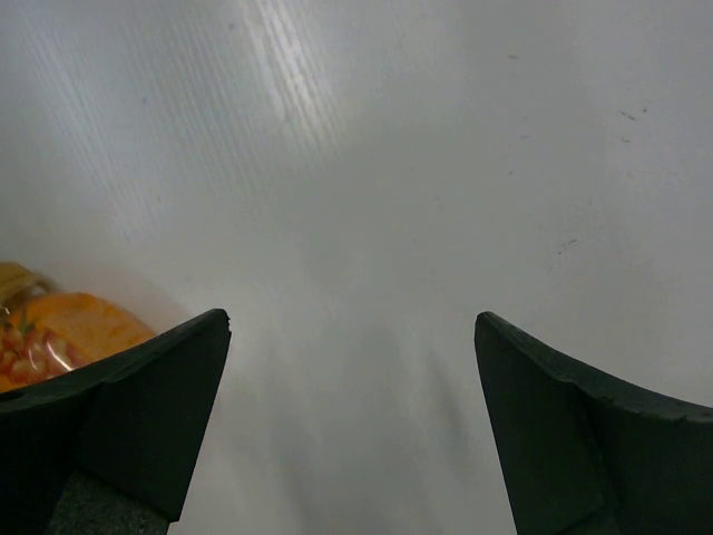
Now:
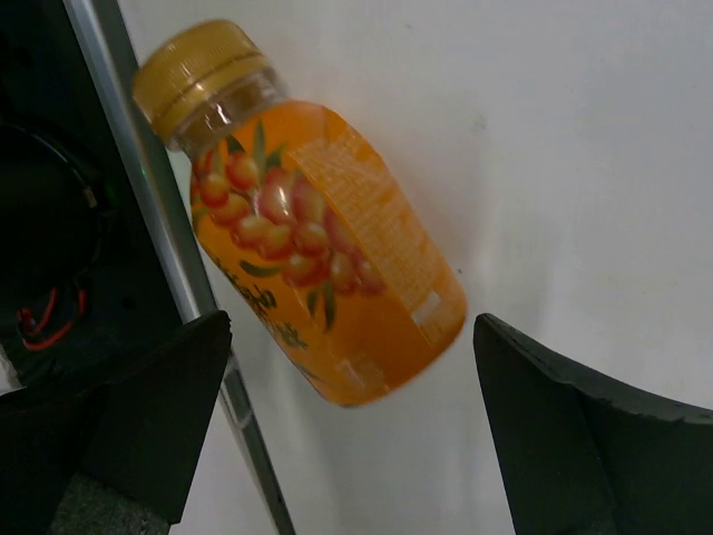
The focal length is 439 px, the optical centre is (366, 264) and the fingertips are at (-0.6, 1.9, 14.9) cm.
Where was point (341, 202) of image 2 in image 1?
[78, 339]
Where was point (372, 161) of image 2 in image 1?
[112, 314]
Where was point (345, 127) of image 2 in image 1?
[95, 300]
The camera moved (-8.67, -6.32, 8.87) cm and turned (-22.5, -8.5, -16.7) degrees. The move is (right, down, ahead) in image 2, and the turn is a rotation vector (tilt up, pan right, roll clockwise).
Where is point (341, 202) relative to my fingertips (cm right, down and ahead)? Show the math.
In image 1: (78, 339)
Lens distortion: small
Corrected for the turn = (78, 339) rotated by (22.5, 8.5, 16.7) degrees = (169, 92)
Parallax in x = 169 - 341 = -172 px
Pixels from centre = 169 - 366 = -197 px
Depth = (focal length * move right - pixels from centre * move ahead) / parallax = (439 * (-8.67) - (-197) * 8.87) / (-172) = (-3806.13 - (-1747.39)) / (-172) = -2058.74 / (-172) = 12.0 cm
Right of the camera = (x - centre x) * depth / focal length = (341 - 366) * 12.0 / 439 = -0.7 cm
Down from the camera = (y - centre y) * depth / focal length = (202 - 264) * 12.0 / 439 = -1.7 cm
From the fingertips = (right, down, depth) - fingertips = (-0.7, -1.7, 12.0) - (-0.6, 1.9, 14.9) = (-0.1, -3.6, -2.9) cm
Between the fingers? no
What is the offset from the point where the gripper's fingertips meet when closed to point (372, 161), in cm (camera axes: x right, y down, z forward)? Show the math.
In image 1: (112, 314)
Lens distortion: small
Corrected for the turn = (112, 314) rotated by (22.5, 8.5, 16.7) degrees = (201, 76)
Parallax in x = 201 - 372 = -171 px
Pixels from centre = 201 - 366 = -165 px
Depth = (focal length * move right - pixels from centre * move ahead) / parallax = (439 * (-8.67) - (-165) * 8.87) / (-171) = (-3806.13 - (-1463.55)) / (-171) = -2342.58 / (-171) = 13.7 cm
Right of the camera = (x - centre x) * depth / focal length = (372 - 366) * 13.7 / 439 = 0.2 cm
Down from the camera = (y - centre y) * depth / focal length = (161 - 264) * 13.7 / 439 = -3.2 cm
From the fingertips = (right, down, depth) - fingertips = (0.2, -3.2, 13.7) - (-0.6, 1.9, 14.9) = (0.8, -5.1, -1.2) cm
Between the fingers? no
